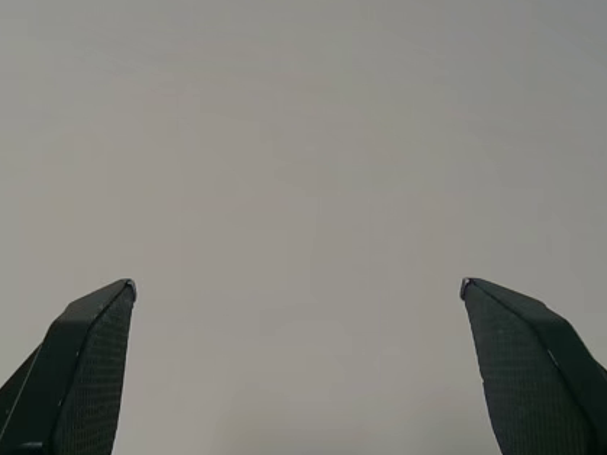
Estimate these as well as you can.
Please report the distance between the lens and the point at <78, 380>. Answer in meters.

Roughly 0.085 meters from the viewpoint.

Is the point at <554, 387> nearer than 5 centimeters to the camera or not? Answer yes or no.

No.

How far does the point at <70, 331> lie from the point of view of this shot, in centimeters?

Roughly 9.2 centimeters from the viewpoint.

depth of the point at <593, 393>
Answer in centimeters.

Depth: 8.6 centimeters.

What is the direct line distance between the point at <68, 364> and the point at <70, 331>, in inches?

My estimate is 0.3 inches.

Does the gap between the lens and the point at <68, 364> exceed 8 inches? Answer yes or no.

No.

